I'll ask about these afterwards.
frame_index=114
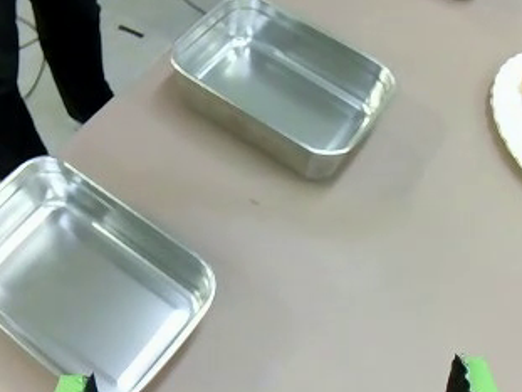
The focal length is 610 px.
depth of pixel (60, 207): 48 cm
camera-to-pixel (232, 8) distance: 56 cm
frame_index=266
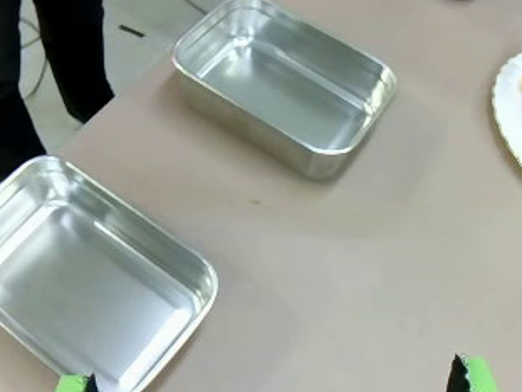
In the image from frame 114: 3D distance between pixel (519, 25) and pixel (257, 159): 40 cm
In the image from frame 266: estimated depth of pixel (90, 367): 42 cm
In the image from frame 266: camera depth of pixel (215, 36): 56 cm
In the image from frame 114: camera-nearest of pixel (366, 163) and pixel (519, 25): pixel (366, 163)
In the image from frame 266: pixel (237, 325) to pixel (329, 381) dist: 8 cm
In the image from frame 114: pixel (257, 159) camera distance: 54 cm
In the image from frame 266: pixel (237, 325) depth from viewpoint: 46 cm
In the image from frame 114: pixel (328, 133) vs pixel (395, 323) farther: pixel (328, 133)
